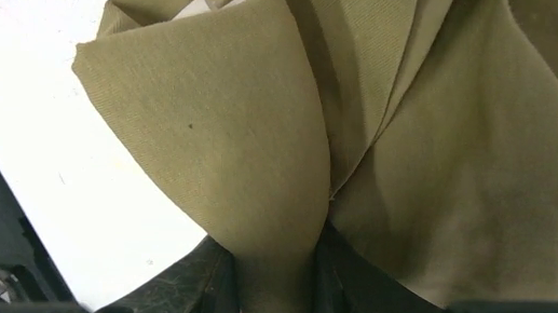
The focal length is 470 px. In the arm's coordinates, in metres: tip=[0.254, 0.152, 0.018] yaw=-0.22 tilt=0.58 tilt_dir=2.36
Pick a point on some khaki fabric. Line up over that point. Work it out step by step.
Khaki fabric: pixel (356, 100)
Spot straight below the gripper: (287, 214)
Gap right in the picture ≈ 0.024 m
Gap up in the picture ≈ 0.052 m
Picture right, in the arm's axes = (cos(yaw), sin(yaw)) = (cos(-0.22), sin(-0.22)) = (0.976, -0.218)
Picture up, in the arm's axes = (-sin(yaw), cos(yaw)) = (0.218, 0.976)
Move = gap right × picture right + gap up × picture up = 0.024 × (0.976, -0.218) + 0.052 × (0.218, 0.976) = (0.035, 0.046) m
Target = tip + move = (0.254, 0.152) + (0.035, 0.046) = (0.289, 0.198) m
Distance to move = √(0.035² + 0.046²) = 0.058 m
Lined up already (within 0.02 m)? 0.058 ≥ 0.02, so no
